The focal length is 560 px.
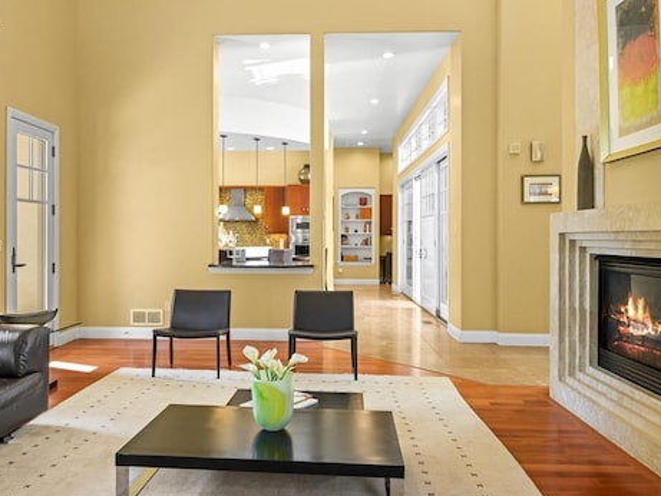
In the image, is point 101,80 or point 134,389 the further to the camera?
point 101,80

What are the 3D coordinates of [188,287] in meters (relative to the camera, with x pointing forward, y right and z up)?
(6.40, -1.64, -0.46)

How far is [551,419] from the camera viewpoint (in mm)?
3807

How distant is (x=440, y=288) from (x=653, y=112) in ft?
17.3

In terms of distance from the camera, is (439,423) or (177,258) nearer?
(439,423)

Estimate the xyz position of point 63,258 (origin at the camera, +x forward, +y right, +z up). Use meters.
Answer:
(6.08, -2.95, -0.12)

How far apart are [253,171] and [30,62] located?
26.1 feet

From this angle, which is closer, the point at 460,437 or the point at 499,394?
the point at 460,437

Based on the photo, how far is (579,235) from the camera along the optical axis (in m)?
3.88

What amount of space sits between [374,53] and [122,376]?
4.83m

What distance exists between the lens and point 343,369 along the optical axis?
5.15 meters

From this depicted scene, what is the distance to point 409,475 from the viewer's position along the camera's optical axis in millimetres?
2817

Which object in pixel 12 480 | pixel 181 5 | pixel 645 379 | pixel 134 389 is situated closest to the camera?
pixel 12 480

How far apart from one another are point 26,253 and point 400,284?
831 cm

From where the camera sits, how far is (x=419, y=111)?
31.0ft

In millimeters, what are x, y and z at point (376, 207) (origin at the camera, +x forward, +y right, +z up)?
(14127, 1133, 1016)

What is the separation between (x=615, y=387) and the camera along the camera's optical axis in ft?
11.7

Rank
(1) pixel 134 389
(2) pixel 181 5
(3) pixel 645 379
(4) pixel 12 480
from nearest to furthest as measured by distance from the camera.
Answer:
(4) pixel 12 480 → (3) pixel 645 379 → (1) pixel 134 389 → (2) pixel 181 5

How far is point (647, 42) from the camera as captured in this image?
3.18m

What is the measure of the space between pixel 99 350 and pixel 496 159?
15.8 ft

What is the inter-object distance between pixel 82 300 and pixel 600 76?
18.6 feet

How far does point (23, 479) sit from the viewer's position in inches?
104

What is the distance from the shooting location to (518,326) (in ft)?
20.9
